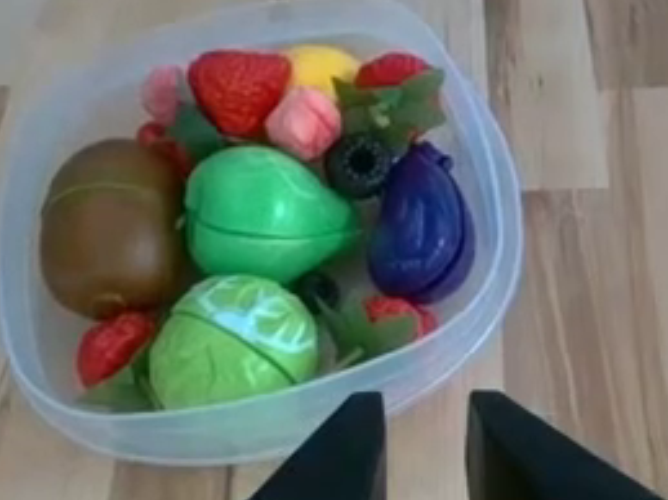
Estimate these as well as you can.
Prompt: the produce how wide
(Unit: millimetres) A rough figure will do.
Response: 58

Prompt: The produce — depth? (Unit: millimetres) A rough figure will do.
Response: 271

